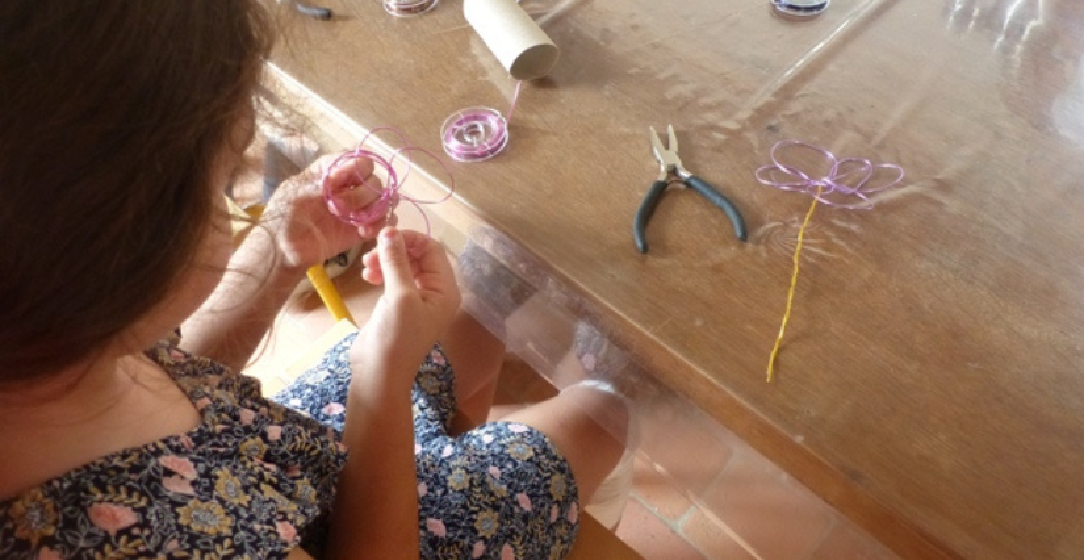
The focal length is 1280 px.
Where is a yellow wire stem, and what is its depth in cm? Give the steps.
Pixel: (792, 288)
Opposite edges: (767, 381), (817, 188)
Apparent span = sqrt((817 - 767)^2 + (381 - 188)^2) = 199 px
Real span ≈ 15.5 cm
Depth = focal length * real span / apparent span = 1280 * 15.5 / 199 = 99.7 cm
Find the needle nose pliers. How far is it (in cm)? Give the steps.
Pixel: (685, 178)
Opposite edges: (652, 150), (746, 235)
Apparent span = sqrt((746 - 652)^2 + (235 - 150)^2) = 127 px
Real span ≈ 10.7 cm
Depth = focal length * real span / apparent span = 1280 * 10.7 / 127 = 107.8 cm
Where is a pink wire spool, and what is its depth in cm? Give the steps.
Pixel: (477, 132)
Opposite edges: (444, 151), (522, 87)
Apparent span = sqrt((522 - 444)^2 + (151 - 87)^2) = 101 px
Real span ≈ 9.0 cm
Depth = focal length * real span / apparent span = 1280 * 9.0 / 101 = 114.1 cm
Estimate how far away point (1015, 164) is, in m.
1.061
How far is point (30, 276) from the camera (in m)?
0.809
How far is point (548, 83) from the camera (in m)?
1.180
